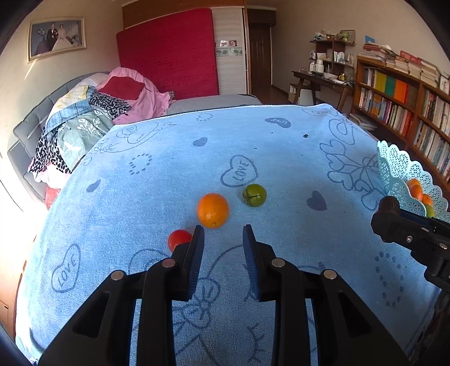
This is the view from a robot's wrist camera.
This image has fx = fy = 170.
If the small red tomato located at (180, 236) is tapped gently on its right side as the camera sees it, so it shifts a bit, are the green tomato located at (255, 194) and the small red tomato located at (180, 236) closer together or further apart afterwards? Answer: Further apart
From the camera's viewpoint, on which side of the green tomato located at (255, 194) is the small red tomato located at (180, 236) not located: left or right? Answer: Right
